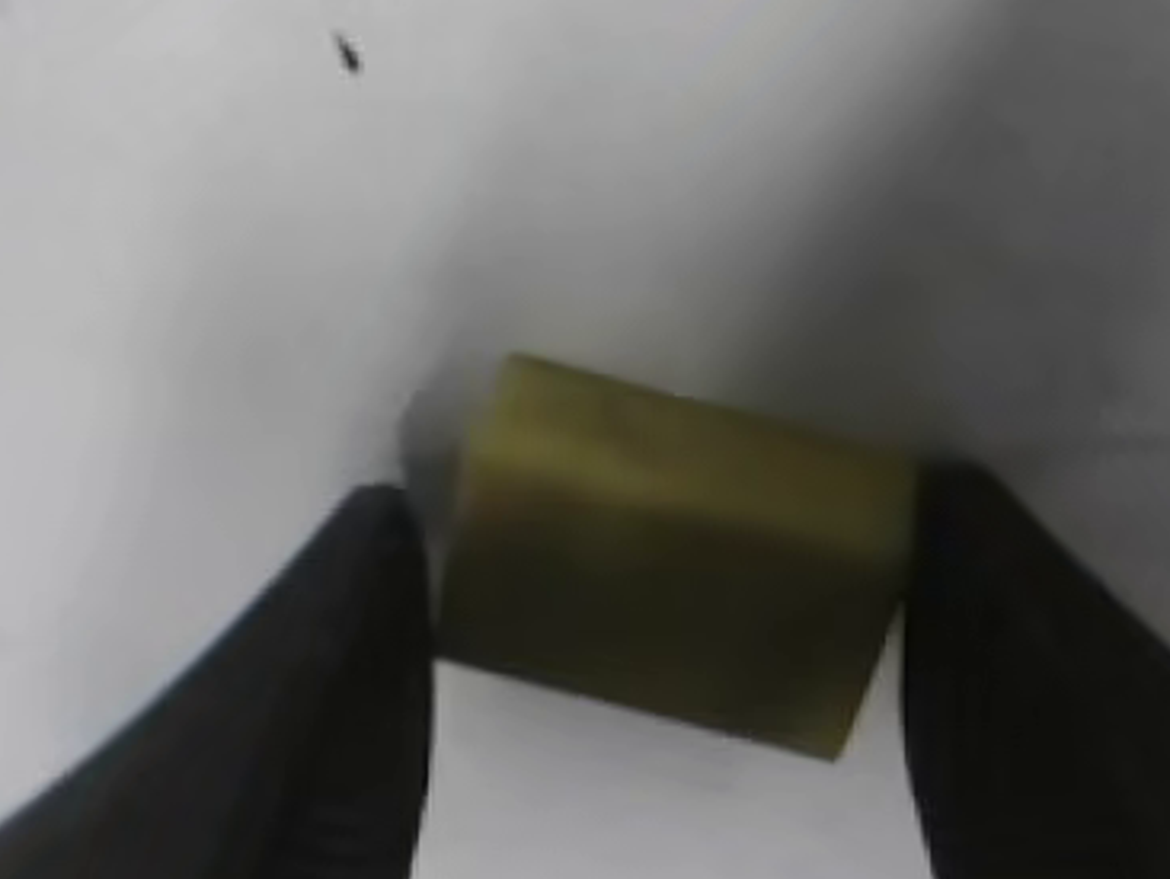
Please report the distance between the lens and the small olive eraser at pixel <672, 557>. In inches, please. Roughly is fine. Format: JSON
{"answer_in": 4}

